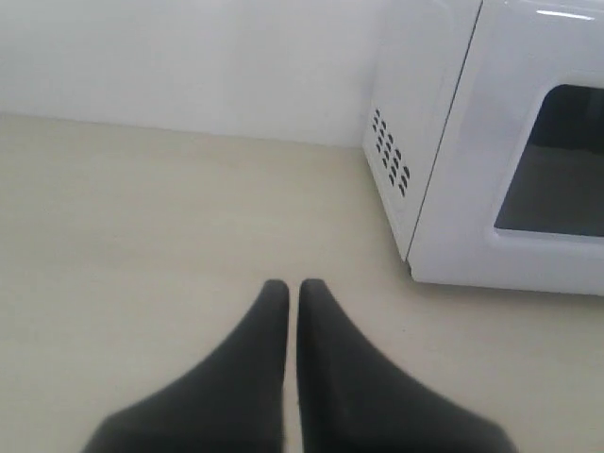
how much deeper in the frame is the surface at (154, 226) than the surface at (507, 283)
Answer in cm. Tell me briefly.
Taking the surface at (507, 283) as the reference, the surface at (154, 226) is farther away by 5.8cm.
how much deeper in the frame is the surface at (118, 98) than the surface at (467, 394)
Answer in cm. Tell me briefly.
Taking the surface at (467, 394) as the reference, the surface at (118, 98) is farther away by 29.2cm.
how much deeper in the frame is the surface at (503, 233) than the surface at (24, 406)
Answer in cm. Tell me briefly.
Taking the surface at (24, 406) as the reference, the surface at (503, 233) is farther away by 9.2cm.
What's the depth of the surface at (520, 276) in this frame? Answer in cm. Tell me briefly.
From where the picture was taken, the surface at (520, 276) is about 38.2cm away.
How far is the surface at (507, 283) away from the surface at (24, 406)? Answer in cm. Tell me briefly.
Going straight from the surface at (507, 283) to the surface at (24, 406) covers 35.4cm.
I'd like to know the distance between the surface at (467, 394) and the surface at (503, 233). Answer in cm. Tell me briefly.
From the surface at (467, 394) to the surface at (503, 233) it is 12.7cm.
How far does the surface at (154, 226) sit from the surface at (520, 276)? Answer in cm. Tell me briefly.
Straight-line distance, the surface at (520, 276) to the surface at (154, 226): 32.6cm.
